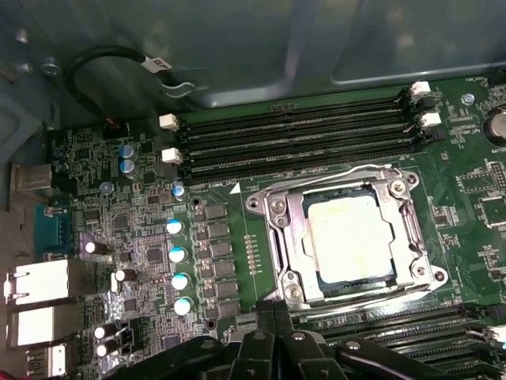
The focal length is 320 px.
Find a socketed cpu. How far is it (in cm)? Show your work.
Pixel: (349, 238)
Endpoints: (345, 197), (358, 280)
Size in the image = sqrt((358 - 345)^2 + (280 - 197)^2) = 84 px
Physical size: about 4.4 cm
Depth = focal length * physical size / size in the image = 320 * 4.4 / 84 = 16.8 cm
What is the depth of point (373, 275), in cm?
16.4
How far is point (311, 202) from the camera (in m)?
0.18
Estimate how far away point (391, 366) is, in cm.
9.5
